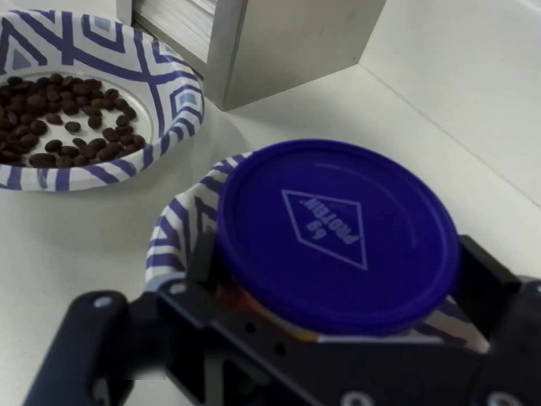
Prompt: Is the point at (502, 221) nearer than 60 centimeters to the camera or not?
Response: yes

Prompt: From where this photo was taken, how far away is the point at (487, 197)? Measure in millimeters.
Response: That's 306 millimeters.

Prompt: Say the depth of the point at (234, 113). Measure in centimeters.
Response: Its depth is about 29.3 centimeters.

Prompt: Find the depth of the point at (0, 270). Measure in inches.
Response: I'd estimate 6.9 inches.

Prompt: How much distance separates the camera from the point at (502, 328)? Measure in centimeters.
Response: About 9.4 centimeters.

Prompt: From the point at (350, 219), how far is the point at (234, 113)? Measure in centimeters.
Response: Estimated: 16.6 centimeters.

